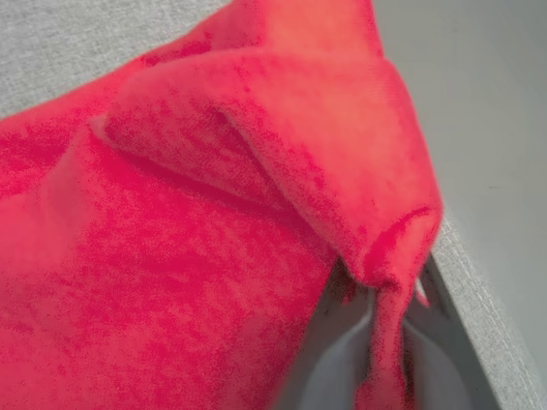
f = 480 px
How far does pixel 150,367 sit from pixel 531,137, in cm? Around 78.5 cm
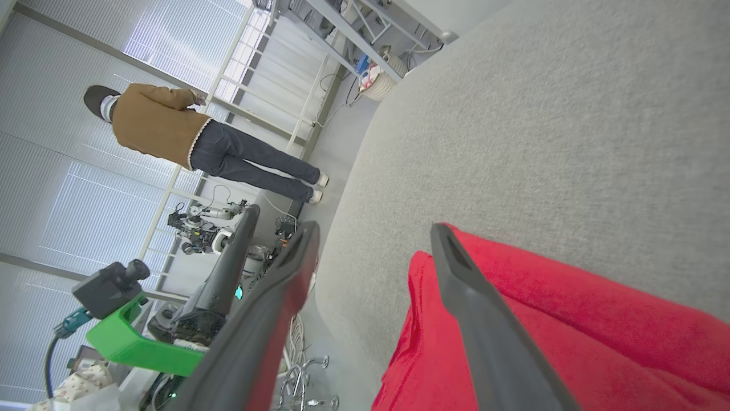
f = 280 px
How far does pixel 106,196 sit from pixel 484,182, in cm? Around 302.3 cm
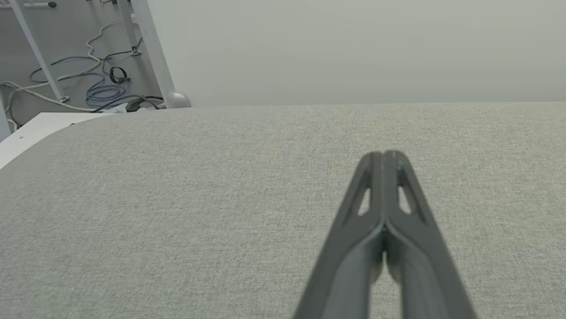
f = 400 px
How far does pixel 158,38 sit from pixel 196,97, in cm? Around 12.3 cm
